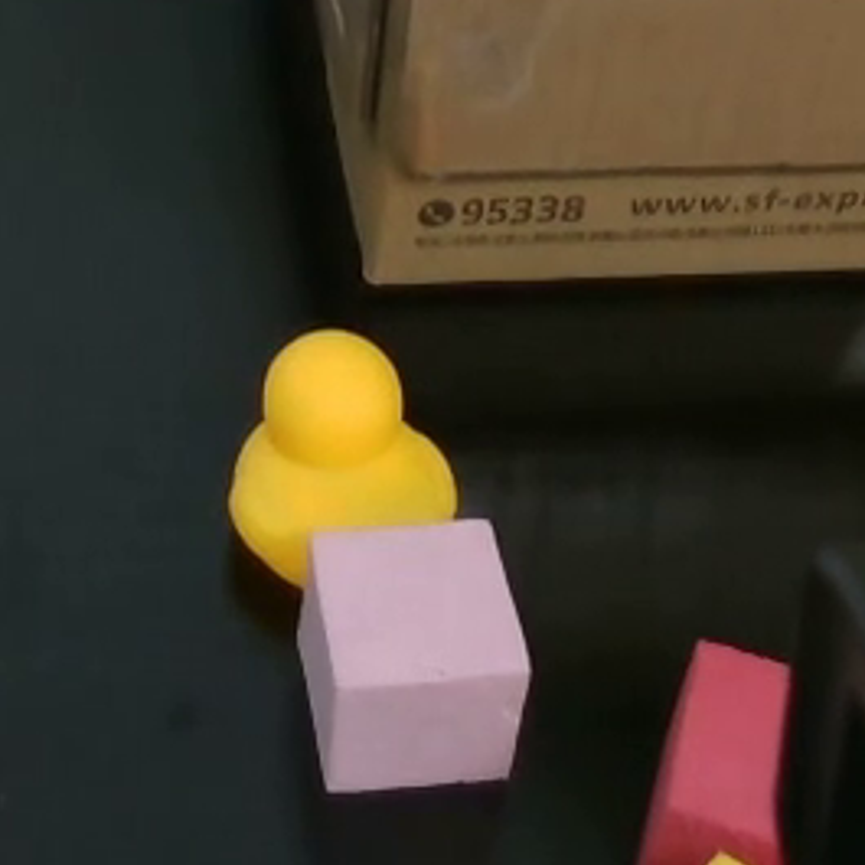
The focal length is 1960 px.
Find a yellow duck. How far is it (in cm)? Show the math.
Position in the image: (331, 461)
Edges: (229, 501), (404, 413)
Size in pixels = √((404 - 229)² + (501 - 413)²) = 196 px
True size ≈ 4.1 cm
Distance from the camera = focal length · true size / size in pixels = 1960 · 4.1 / 196 = 41.0 cm
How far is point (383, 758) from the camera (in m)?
0.37
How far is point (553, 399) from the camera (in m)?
0.45
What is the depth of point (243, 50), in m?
0.55
